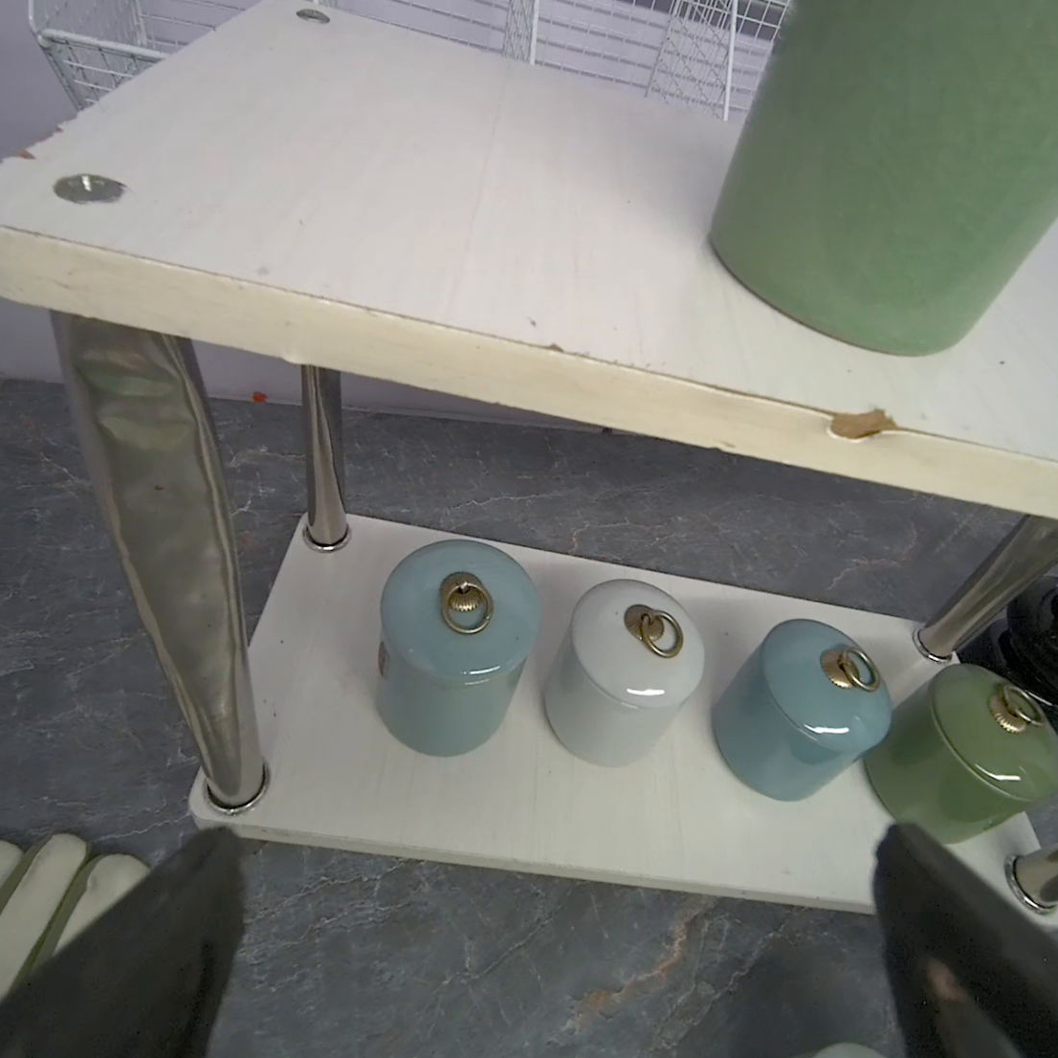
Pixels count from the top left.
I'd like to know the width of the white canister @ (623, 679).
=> approximately 6.7 cm
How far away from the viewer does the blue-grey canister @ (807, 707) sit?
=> approximately 34.0 cm
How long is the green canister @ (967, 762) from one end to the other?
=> approximately 10.1 cm
